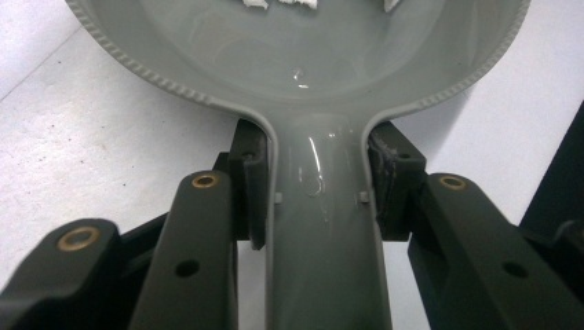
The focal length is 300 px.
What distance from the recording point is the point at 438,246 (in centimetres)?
6.6

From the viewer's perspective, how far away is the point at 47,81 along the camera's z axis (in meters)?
0.116

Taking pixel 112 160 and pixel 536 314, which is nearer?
pixel 536 314

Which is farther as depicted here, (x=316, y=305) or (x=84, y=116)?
(x=84, y=116)

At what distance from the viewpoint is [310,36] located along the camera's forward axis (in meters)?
0.122

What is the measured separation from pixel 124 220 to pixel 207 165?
0.116ft

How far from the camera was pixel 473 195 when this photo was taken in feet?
0.233

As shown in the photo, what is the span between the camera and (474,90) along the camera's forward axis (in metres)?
0.137

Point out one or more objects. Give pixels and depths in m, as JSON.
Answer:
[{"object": "pan bowl", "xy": [310, 62], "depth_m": 0.119}]

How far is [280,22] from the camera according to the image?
12.3 centimetres

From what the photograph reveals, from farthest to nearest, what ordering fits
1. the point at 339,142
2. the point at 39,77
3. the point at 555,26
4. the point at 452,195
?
the point at 555,26, the point at 39,77, the point at 339,142, the point at 452,195

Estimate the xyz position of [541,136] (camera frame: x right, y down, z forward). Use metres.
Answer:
(0.115, -0.013, 0.135)

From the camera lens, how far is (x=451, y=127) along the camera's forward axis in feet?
0.429

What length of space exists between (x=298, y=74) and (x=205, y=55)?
36 millimetres

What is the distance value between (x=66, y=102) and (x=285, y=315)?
0.114m

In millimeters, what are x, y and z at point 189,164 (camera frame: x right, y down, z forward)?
(-39, 0, 115)

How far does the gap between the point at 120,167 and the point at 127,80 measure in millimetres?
36

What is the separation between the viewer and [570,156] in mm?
133
